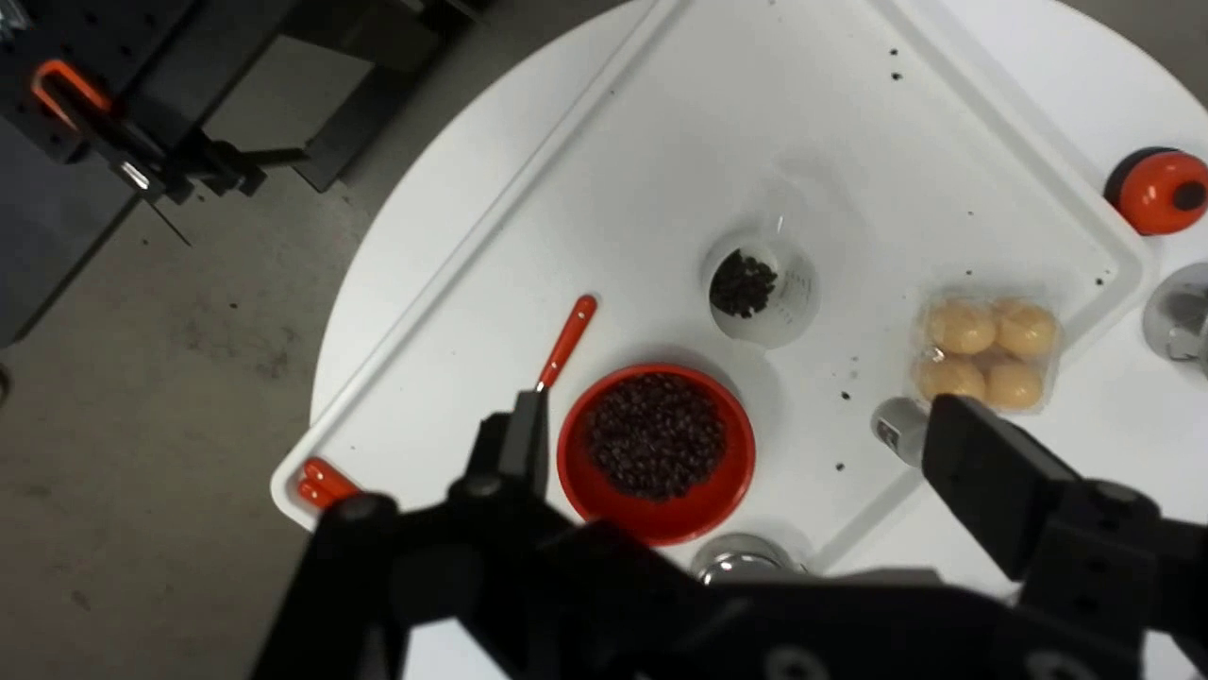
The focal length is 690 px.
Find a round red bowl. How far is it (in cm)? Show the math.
Location: (668, 522)
Endpoints: (567, 416), (747, 486)
Size in the image = √((747 - 567)² + (486 - 416)²) = 193 px
True size ≈ 17.1 cm
Distance = focal length × true size / size in the image = 690 × 17.1 / 193 = 61.1 cm
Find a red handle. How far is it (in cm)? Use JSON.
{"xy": [585, 308], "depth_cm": 59.2}
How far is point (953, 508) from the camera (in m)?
0.149
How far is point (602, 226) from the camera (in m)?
0.580
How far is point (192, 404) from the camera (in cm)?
147.9
